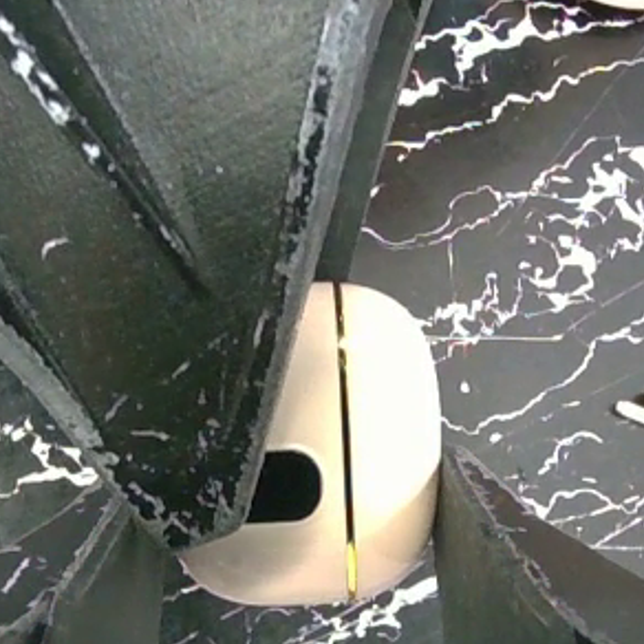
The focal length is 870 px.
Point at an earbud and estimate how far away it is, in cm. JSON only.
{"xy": [336, 528], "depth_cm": 13.1}
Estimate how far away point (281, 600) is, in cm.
14.2
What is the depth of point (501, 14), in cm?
47.6
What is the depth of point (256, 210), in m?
0.088
